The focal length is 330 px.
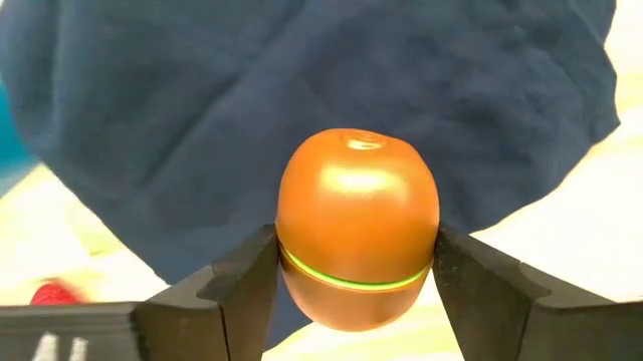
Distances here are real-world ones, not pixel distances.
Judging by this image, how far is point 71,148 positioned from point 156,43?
0.052 metres

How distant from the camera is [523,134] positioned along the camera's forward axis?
12.5 centimetres

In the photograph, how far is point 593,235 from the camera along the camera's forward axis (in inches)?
5.75

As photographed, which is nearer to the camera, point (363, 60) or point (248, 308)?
point (248, 308)

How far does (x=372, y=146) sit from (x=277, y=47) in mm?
62

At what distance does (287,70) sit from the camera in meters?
0.128

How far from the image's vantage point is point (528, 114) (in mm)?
122

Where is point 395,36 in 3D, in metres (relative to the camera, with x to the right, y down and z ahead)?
(0.025, -0.054, 0.121)

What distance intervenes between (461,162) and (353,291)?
0.256 feet

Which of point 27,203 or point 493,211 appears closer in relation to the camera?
point 493,211

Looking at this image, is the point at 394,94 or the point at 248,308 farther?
the point at 394,94

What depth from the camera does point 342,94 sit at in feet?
0.431

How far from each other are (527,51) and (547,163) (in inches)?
1.70

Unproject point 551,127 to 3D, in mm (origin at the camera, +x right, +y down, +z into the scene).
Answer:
(84, -20, 122)

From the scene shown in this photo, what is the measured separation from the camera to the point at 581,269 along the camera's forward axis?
0.153 m

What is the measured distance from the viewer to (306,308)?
101mm

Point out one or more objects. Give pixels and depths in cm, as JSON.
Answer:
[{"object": "dark cloth", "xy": [300, 90], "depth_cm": 13.1}, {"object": "brown fruit", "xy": [358, 226], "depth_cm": 8.3}]

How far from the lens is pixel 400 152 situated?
90 millimetres
